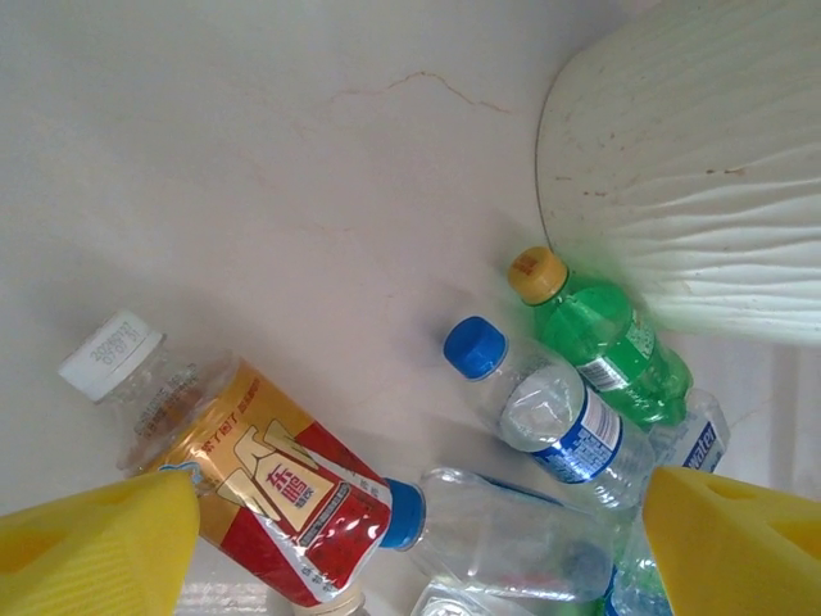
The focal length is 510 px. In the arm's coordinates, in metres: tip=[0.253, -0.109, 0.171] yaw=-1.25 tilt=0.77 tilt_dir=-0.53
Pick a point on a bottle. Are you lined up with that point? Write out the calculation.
Bottle: pixel (534, 403)
Where the gripper would land if lowered straight down: (250, 416)
Gap right in the picture ≈ 0.151 m
Gap up in the picture ≈ -0.011 m, after correcting for the viewing angle (in raw pixels, the point is above the landing spot)
Picture right, in the arm's axes = (cos(yaw), sin(yaw)) = (cos(-1.25), sin(-1.25)) = (0.315, -0.949)
Picture up, in the arm's axes = (-sin(yaw), cos(yaw)) = (0.949, 0.315)
Move = gap right * picture right + gap up * picture up = 0.151 * (0.315, -0.949) + (-0.011) * (0.949, 0.315) = (0.037, -0.147) m
Target = tip + move = (0.253, -0.109) + (0.037, -0.147) = (0.290, -0.256) m
Distance to move = sqrt(0.037^2 + (-0.147)^2) = 0.152 m
Lined up (within 0.02 m)? 0.152 >= 0.02, so no
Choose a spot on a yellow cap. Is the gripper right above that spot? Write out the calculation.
Yellow cap: pixel (536, 275)
Where the gripper would land if lowered straight down: (250, 416)
Gap right in the picture ≈ 0.162 m
Gap up in the picture ≈ 0.057 m
Picture right, in the arm's axes = (cos(yaw), sin(yaw)) = (cos(-1.25), sin(-1.25)) = (0.315, -0.949)
Picture up, in the arm's axes = (-sin(yaw), cos(yaw)) = (0.949, 0.315)
Move = gap right * picture right + gap up * picture up = 0.162 * (0.315, -0.949) + 0.057 * (0.949, 0.315) = (0.105, -0.136) m
Target = tip + move = (0.253, -0.109) + (0.105, -0.136) = (0.358, -0.245) m
Distance to move = sqrt(0.105^2 + (-0.136)^2) = 0.172 m
Lined up (within 0.02 m)? 0.172 >= 0.02, so no
